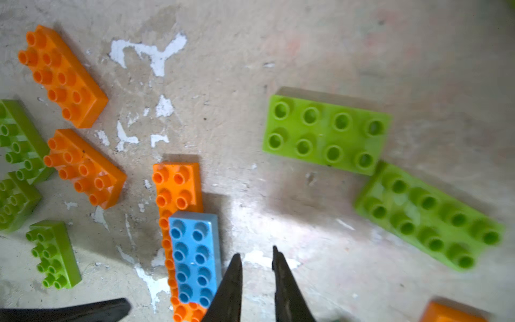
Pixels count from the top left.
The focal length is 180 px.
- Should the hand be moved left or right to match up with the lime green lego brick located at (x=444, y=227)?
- right
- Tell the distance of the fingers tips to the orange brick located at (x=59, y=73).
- 0.178 metres
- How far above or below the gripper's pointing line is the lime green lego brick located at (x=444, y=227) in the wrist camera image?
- up by 0.014 metres
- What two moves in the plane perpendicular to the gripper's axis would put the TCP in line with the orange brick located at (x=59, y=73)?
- left by 0.139 metres; up by 0.082 metres
